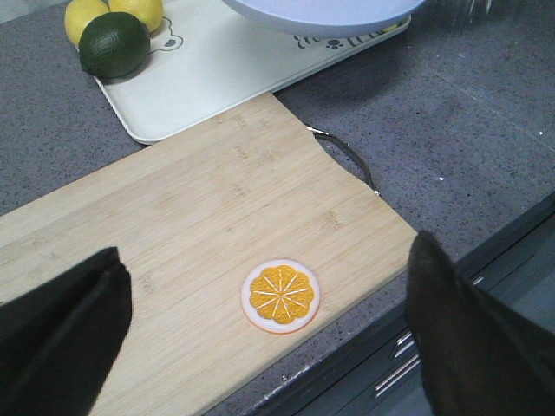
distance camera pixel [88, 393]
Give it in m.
Around 0.085 m.
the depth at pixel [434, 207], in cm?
That's 37.2 cm.
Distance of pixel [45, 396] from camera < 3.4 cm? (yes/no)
no
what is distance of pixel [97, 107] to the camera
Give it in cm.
Pixel [97, 107] sits about 48.8 cm away.
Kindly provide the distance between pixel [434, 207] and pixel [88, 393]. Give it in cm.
My estimate is 33.6 cm.
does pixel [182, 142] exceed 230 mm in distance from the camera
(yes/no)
yes
